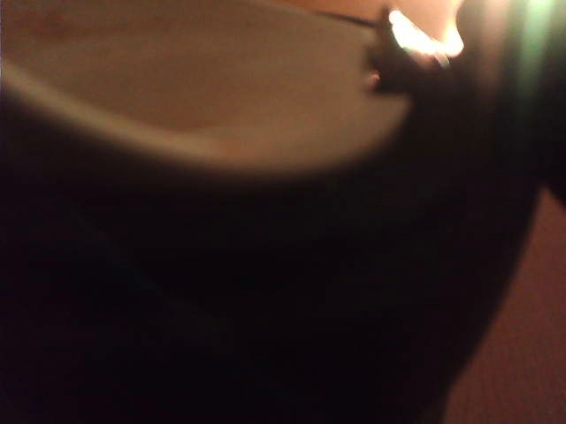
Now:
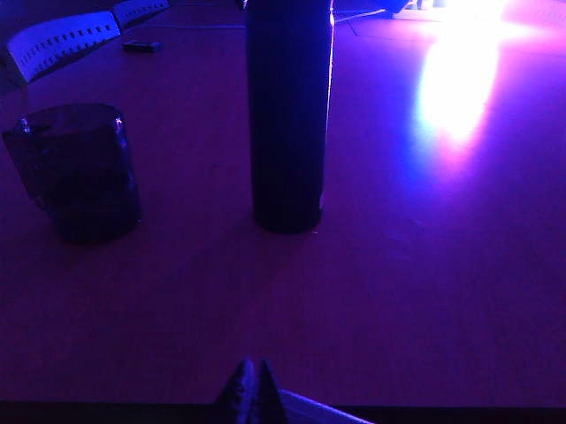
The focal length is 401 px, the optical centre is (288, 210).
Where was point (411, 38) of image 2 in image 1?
out of view
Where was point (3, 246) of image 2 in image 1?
out of view
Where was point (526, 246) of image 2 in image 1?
out of view
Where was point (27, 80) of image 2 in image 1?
out of view
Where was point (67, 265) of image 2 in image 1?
out of view
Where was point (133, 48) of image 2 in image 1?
out of view
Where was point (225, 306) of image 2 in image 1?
out of view
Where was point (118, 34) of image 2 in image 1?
out of view
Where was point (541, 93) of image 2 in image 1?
out of view
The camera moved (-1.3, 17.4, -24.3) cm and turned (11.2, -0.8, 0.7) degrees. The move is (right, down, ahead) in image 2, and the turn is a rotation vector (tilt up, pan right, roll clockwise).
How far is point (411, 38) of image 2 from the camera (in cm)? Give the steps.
In image 1: out of view, so can't triangulate
Depth ≈ 112.2 cm
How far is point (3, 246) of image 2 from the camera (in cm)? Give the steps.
In image 1: out of view, so can't triangulate
Depth ≈ 34.0 cm
